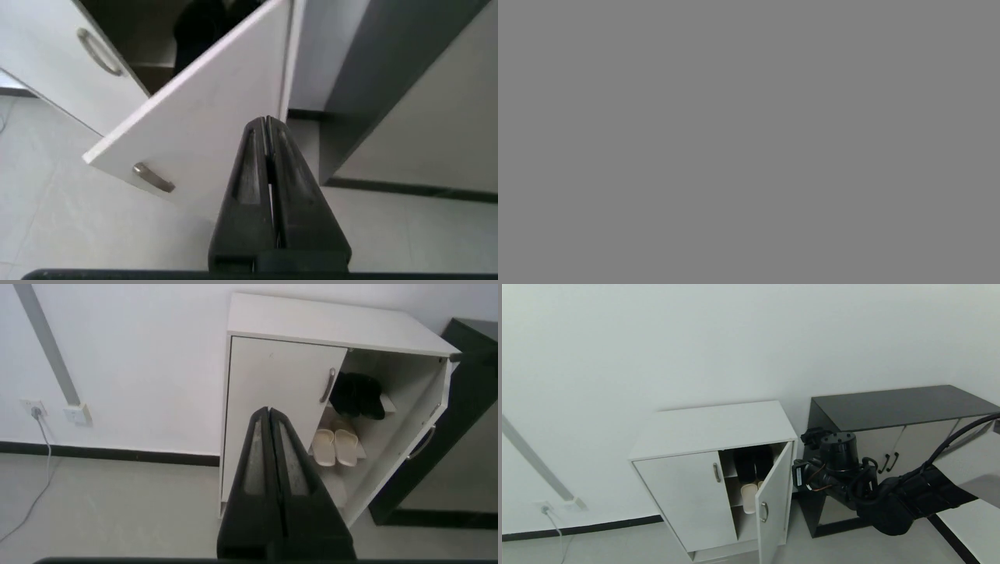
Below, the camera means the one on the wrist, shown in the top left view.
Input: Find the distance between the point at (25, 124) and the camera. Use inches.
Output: approximately 47.1 inches
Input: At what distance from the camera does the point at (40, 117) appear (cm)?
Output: approximately 120.9 centimetres
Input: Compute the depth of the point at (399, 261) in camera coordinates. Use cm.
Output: approximately 94.5 centimetres
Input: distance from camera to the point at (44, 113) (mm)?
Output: approximately 1215 millimetres
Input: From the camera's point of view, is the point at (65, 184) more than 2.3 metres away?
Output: no
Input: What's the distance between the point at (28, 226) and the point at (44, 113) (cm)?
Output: approximately 52.5 centimetres
